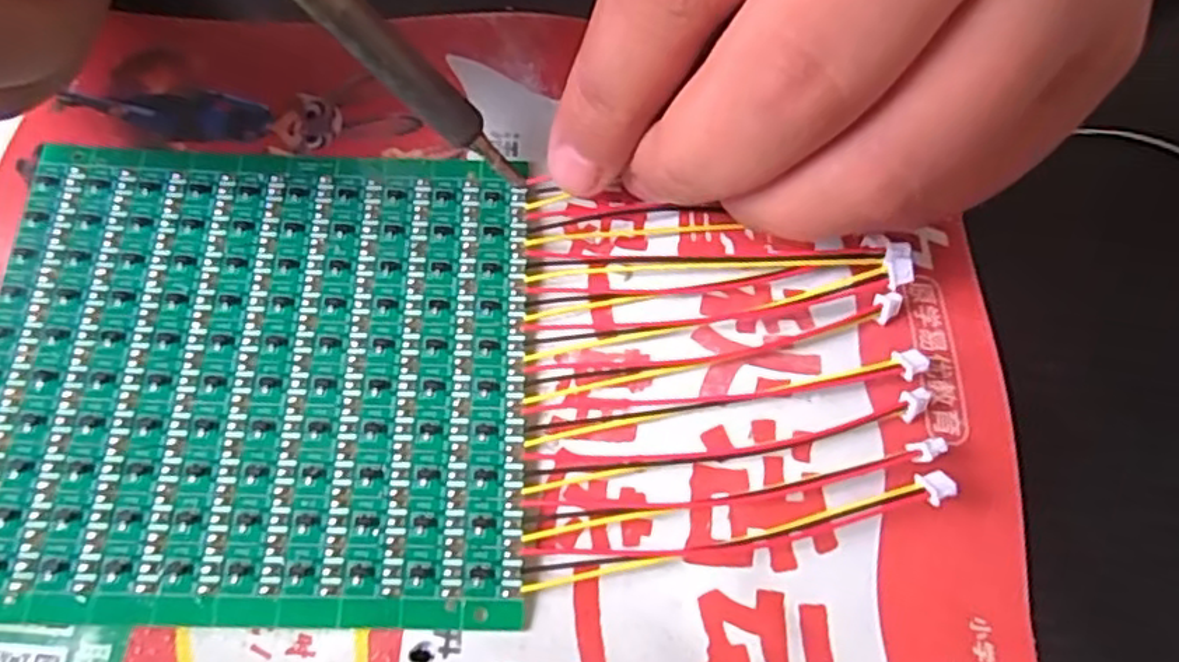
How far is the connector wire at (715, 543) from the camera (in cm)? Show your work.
Edge pixels: (529, 573), (960, 483)
Physical size ≈ 7.4 cm
Size in the image = √((960 - 529)² + (573 - 483)²) = 440 px
Focal length ≈ 780 px
Depth = focal length · physical size / size in the image = 780 · 7.4 / 440 = 13.1 cm
